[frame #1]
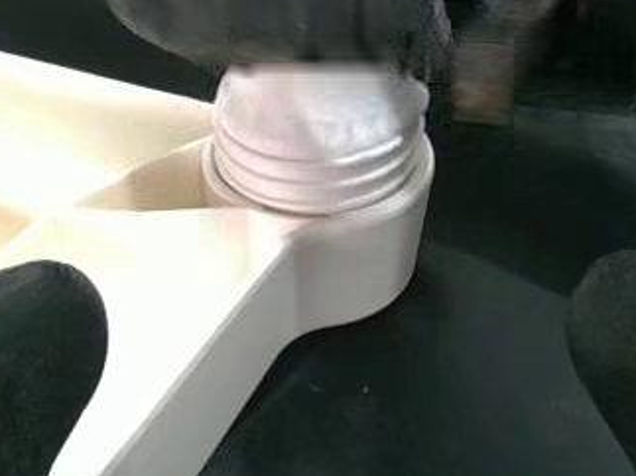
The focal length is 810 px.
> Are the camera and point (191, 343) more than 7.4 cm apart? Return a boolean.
True
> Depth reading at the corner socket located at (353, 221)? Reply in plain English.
Its depth is about 16.1 cm.
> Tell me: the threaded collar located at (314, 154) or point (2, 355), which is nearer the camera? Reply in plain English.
It's point (2, 355).
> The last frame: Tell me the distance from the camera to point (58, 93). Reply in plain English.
Estimated at 19.0 cm.
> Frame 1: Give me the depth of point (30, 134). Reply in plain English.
Around 20.1 cm.
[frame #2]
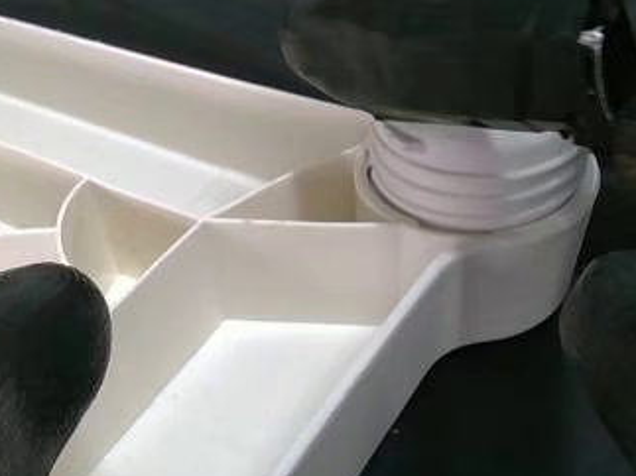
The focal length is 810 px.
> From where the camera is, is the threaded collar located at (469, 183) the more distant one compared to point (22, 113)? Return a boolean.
False
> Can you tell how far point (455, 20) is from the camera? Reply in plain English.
About 11.3 cm.
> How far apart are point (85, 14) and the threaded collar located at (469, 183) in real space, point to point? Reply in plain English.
Estimated: 21.0 cm.
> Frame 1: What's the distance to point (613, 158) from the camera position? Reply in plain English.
Roughly 22.7 cm from the viewpoint.
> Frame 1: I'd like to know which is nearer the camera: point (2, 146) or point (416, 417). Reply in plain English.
Should be point (416, 417).
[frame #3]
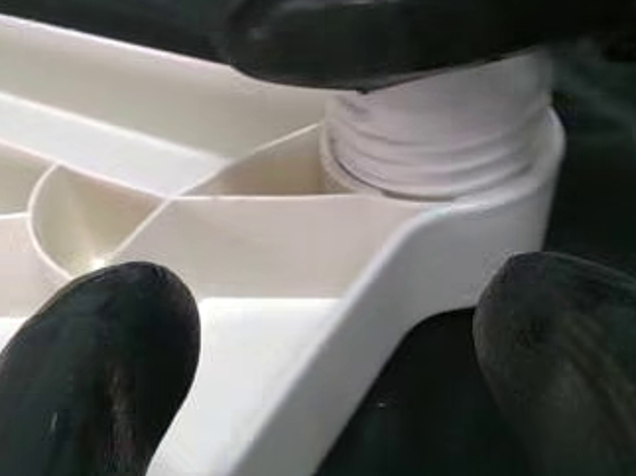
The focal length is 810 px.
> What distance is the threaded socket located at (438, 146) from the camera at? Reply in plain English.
14.5 cm.
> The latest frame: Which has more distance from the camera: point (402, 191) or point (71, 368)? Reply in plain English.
Point (402, 191) is farther.
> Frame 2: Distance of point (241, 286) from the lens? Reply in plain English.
Approximately 16.8 cm.
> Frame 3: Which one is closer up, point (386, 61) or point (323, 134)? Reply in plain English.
Point (386, 61), I think.
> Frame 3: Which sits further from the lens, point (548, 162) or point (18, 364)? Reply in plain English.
That would be point (548, 162).
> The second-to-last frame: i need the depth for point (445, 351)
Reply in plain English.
Close to 17.3 cm.
